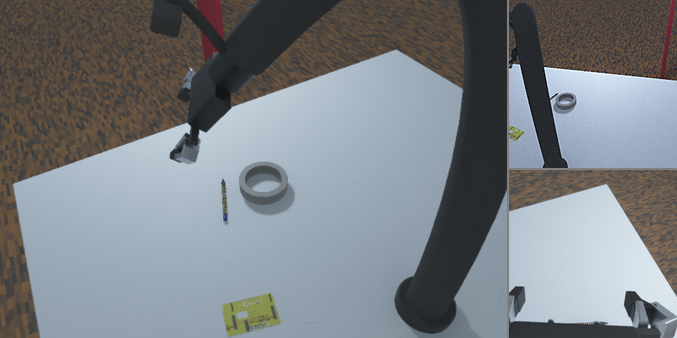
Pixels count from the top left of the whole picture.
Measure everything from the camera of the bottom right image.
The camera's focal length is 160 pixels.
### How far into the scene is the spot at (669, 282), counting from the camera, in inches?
Looks like 55.2 in.

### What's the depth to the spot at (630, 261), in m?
Depth: 0.496 m.

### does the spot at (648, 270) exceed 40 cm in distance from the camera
yes

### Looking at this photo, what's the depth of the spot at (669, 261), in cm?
I'd say 147.4 cm.

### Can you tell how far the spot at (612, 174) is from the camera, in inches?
Close to 65.2 in.

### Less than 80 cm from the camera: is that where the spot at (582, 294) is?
yes

